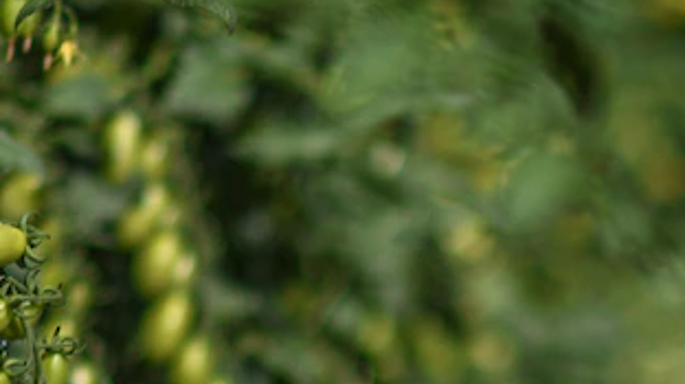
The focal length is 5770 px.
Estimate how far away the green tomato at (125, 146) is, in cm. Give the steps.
Opposite edges: (122, 110), (122, 183)
Real span ~ 5.0 cm
Span in the image = 183 - 110 = 73 px
Depth = focal length * real span / span in the image = 5770 * 5.0 / 73 = 395.2 cm
